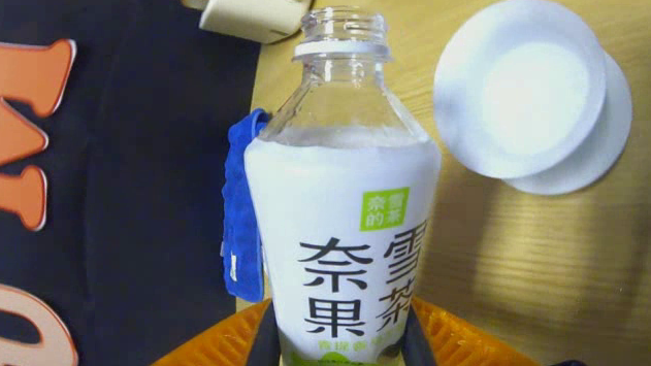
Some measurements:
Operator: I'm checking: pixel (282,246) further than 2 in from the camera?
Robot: Yes
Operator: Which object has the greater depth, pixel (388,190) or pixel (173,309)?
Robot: Pixel (173,309)
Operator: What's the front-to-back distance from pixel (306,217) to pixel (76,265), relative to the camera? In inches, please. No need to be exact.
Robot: About 16 in
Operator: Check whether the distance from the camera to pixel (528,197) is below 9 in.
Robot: Yes
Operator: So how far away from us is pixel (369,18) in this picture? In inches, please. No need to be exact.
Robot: About 3 in
